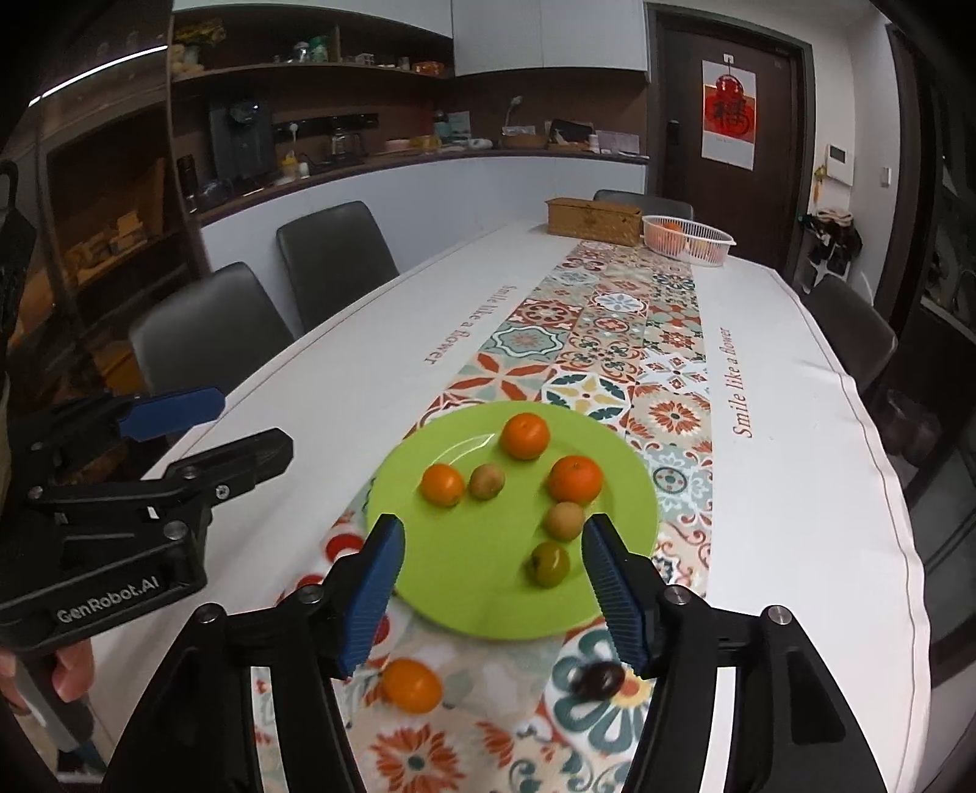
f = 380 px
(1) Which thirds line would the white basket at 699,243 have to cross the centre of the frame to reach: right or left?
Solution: Left.
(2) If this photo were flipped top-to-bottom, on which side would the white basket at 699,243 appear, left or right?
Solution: Right.
